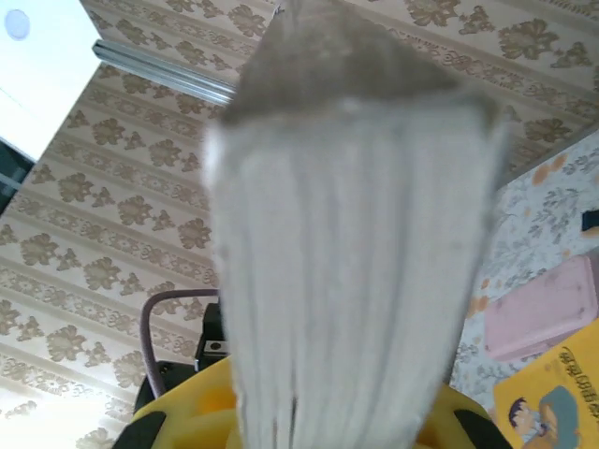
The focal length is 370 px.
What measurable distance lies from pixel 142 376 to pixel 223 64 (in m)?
0.636

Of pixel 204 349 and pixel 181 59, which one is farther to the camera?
pixel 181 59

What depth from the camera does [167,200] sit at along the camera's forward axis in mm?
770

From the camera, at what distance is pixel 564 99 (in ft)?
1.783

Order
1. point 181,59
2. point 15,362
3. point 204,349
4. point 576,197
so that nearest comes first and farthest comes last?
point 204,349 < point 576,197 < point 15,362 < point 181,59

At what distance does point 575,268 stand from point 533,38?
0.985ft

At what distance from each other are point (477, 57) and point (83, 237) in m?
0.778

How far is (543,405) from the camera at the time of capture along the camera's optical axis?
41.7 cm

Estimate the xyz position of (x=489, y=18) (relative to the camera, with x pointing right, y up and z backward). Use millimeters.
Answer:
(243, 268, -469)

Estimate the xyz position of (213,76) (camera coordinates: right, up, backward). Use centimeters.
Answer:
(-19.4, 32.5, -79.9)

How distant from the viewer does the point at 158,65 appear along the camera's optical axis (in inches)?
32.03

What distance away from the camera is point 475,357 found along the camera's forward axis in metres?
0.611

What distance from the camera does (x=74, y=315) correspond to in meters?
0.696

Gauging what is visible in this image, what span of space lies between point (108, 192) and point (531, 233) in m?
0.802

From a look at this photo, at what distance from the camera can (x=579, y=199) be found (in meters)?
0.504

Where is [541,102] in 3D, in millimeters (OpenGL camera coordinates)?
(374, 190, -564)

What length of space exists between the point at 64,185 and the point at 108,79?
26.5 cm

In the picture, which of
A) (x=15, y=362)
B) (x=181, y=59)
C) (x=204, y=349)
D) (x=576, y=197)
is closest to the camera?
(x=204, y=349)

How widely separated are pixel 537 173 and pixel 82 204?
0.875 m

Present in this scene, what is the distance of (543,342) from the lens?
1.467 feet

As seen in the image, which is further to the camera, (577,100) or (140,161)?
(140,161)

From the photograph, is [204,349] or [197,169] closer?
[204,349]

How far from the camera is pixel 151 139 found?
2.626 ft
